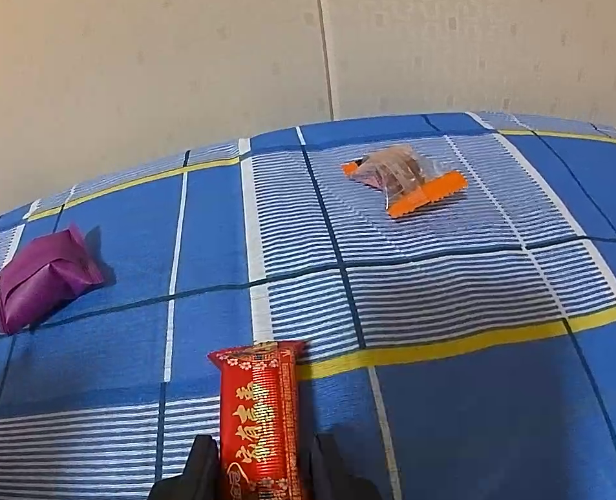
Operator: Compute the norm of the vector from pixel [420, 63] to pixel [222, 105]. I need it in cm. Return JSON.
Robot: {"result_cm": 16.4}
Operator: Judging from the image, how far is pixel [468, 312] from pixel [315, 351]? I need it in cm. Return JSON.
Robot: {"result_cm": 6.6}
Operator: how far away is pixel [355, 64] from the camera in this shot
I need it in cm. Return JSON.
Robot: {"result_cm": 29.4}
